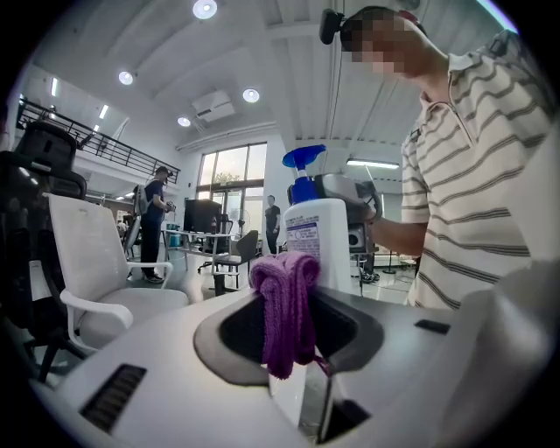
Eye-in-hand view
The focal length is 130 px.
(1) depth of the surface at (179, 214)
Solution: Roughly 4.79 meters
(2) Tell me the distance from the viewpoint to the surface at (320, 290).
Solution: Roughly 0.09 meters
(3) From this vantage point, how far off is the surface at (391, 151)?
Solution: Roughly 2.16 meters
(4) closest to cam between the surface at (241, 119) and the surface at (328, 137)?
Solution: The surface at (328, 137)
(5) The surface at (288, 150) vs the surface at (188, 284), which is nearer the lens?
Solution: The surface at (188, 284)
